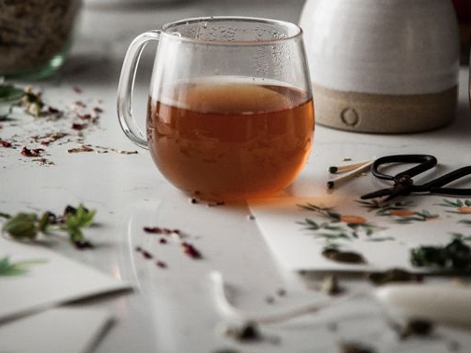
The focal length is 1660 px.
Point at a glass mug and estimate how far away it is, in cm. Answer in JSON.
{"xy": [224, 104], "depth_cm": 85.8}
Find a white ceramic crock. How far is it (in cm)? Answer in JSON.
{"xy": [380, 43], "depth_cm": 98.2}
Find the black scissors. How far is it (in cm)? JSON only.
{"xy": [415, 169], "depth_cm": 91.1}
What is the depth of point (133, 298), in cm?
77.3
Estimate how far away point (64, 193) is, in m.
0.894
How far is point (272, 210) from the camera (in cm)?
86.7
